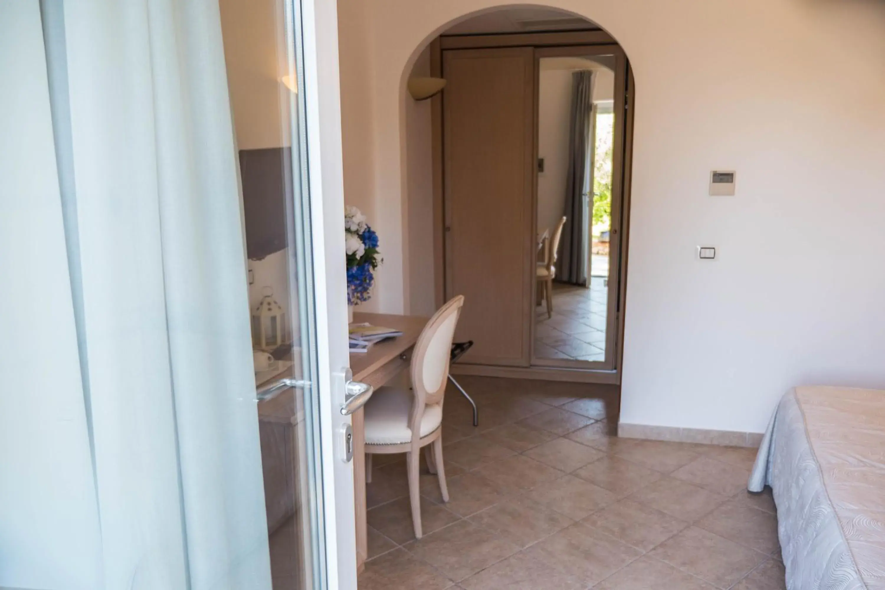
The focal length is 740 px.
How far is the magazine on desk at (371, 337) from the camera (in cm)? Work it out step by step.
Edges: (348, 335), (402, 335)
Real size ≈ 20.7 cm
Size in pixels = 402 - 348 = 54 px
Distance = focal length · real size / size in pixels = 740 · 20.7 / 54 = 283.7 cm
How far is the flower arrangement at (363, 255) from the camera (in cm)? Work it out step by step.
Edges: (354, 207), (358, 305)
Real size ≈ 37.8 cm
Size in pixels = √((358 - 354)² + (305 - 207)²) = 98 px
Distance = focal length · real size / size in pixels = 740 · 37.8 / 98 = 285.4 cm
